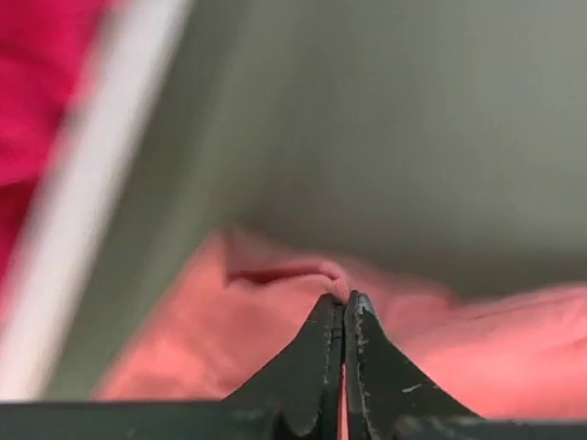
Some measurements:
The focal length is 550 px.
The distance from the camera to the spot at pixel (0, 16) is 12.3cm.
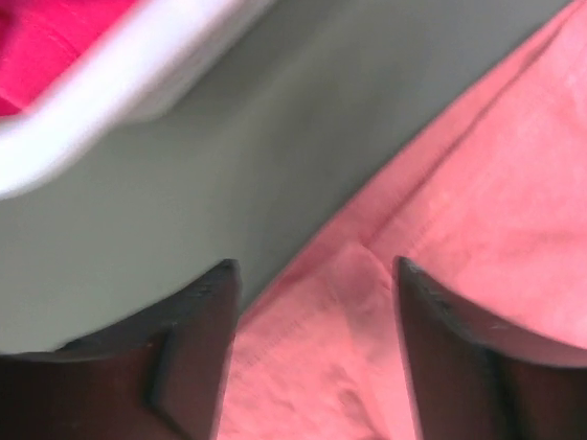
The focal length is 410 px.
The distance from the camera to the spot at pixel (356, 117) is 19.0cm.
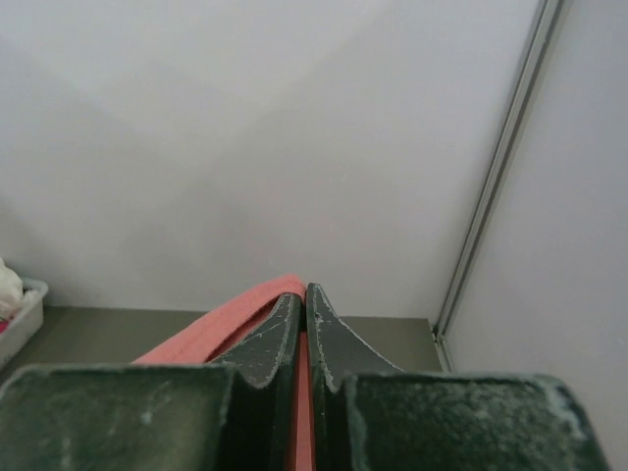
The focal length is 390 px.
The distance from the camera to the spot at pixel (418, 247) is 84.6cm.
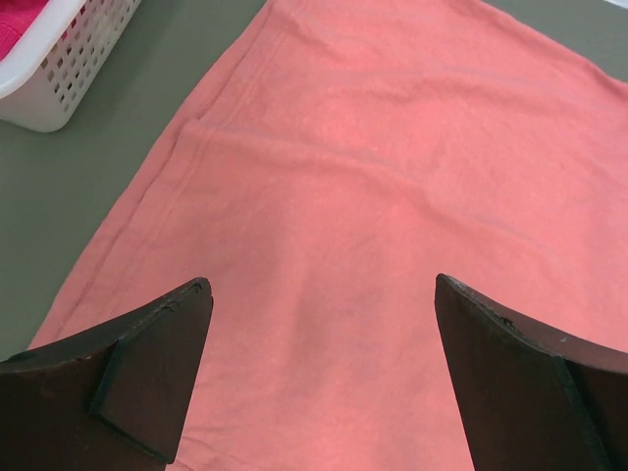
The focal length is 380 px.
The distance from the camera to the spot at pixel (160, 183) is 28.4cm.
